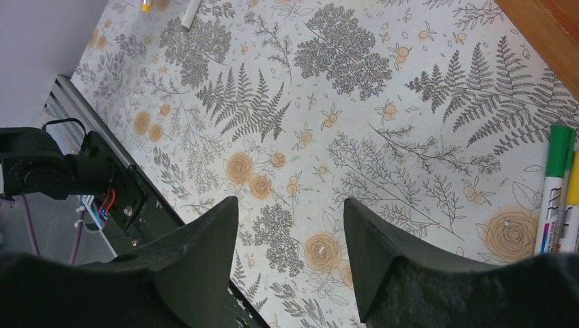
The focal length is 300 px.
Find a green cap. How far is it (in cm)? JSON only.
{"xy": [560, 130], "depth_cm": 22.8}
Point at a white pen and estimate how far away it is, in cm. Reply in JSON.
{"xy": [186, 27], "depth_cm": 44.9}
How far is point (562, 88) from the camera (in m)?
0.24
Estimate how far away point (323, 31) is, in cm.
34.4
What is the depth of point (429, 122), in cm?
28.1
